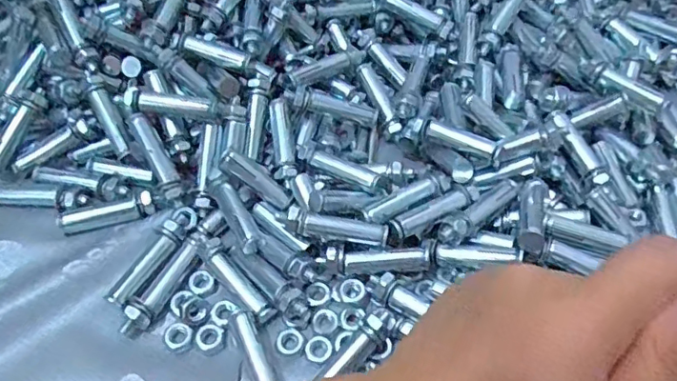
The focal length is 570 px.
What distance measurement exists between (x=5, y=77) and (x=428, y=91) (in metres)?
0.255

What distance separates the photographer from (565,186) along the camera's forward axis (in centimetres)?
31.0

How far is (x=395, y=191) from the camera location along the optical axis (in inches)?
11.88

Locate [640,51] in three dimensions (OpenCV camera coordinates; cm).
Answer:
(18.3, -8.4, 34.4)

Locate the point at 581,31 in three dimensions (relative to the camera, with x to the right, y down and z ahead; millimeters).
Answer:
(147, -96, 343)

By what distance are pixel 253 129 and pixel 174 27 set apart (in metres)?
0.079

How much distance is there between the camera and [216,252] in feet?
0.946

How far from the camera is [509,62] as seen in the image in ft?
1.136

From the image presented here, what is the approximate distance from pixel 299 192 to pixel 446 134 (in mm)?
87

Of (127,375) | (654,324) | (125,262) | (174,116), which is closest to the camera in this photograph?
(654,324)

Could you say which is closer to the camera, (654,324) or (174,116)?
(654,324)

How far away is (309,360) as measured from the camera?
0.264 m

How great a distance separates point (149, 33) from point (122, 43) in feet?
0.074

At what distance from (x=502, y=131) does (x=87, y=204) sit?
232mm

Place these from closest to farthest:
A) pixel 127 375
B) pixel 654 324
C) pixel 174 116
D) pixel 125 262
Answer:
1. pixel 654 324
2. pixel 127 375
3. pixel 125 262
4. pixel 174 116

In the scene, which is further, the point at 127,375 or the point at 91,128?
the point at 91,128

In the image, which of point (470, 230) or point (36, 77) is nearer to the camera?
point (470, 230)

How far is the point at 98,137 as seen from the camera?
328mm

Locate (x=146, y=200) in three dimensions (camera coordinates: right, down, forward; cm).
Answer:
(-10.4, 0.5, 30.7)

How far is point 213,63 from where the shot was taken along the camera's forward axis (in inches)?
13.03

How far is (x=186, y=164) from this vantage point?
316mm

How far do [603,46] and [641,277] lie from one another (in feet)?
0.765

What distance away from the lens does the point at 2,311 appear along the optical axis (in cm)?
27.1
